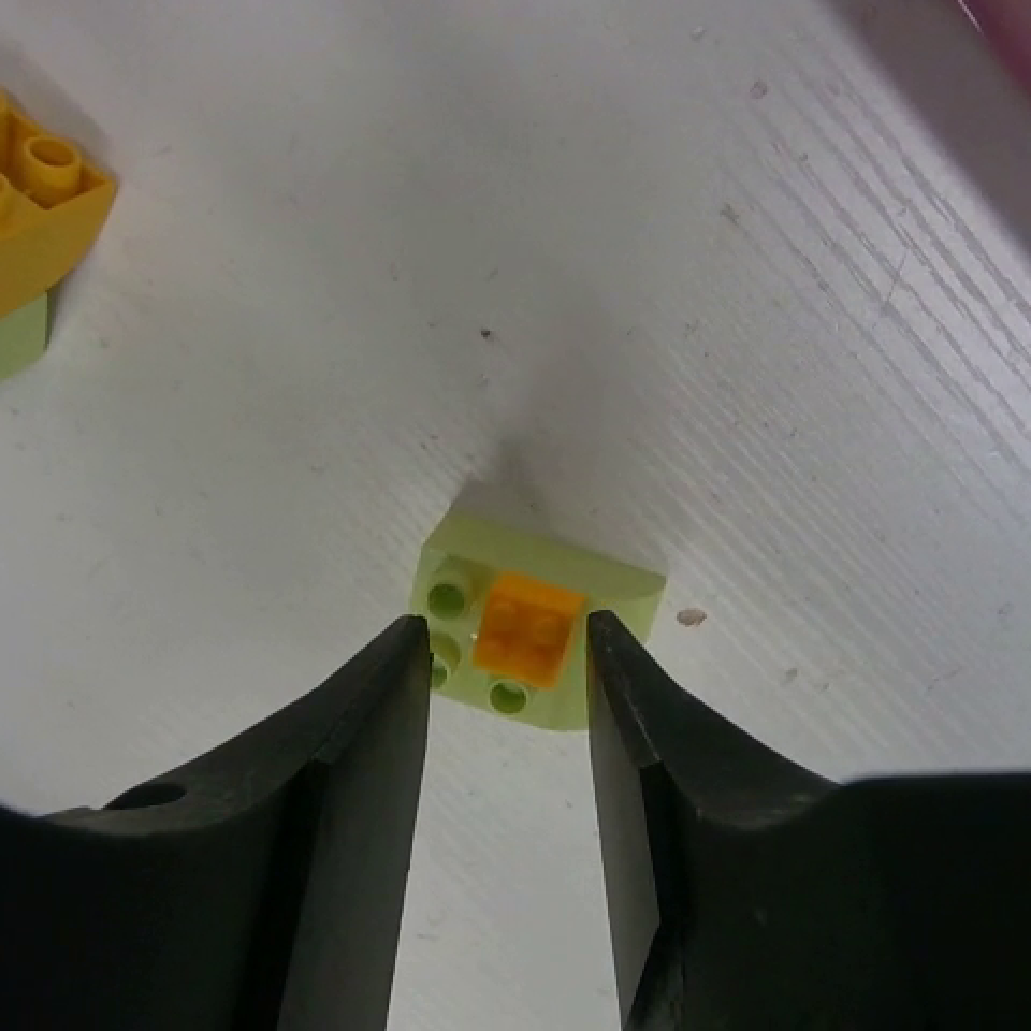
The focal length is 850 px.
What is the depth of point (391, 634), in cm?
13.0
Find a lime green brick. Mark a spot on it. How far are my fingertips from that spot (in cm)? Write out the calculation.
Where the fingertips would meet: at (507, 631), depth ≈ 14.9 cm
Lime green brick: at (469, 548), depth ≈ 16.1 cm
Ahead = object depth - fingertip depth = 16.1 - 14.9 = 1.2 cm
Right of the fingertips ≈ -0.8 cm
Down from the fingertips ≈ -1.4 cm
Distance = √(ahead² + right² + down²) = √(1.2² + (-0.8)² + (-1.4)²) = 2.0 cm
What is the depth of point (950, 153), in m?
0.14
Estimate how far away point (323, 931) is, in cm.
7.3
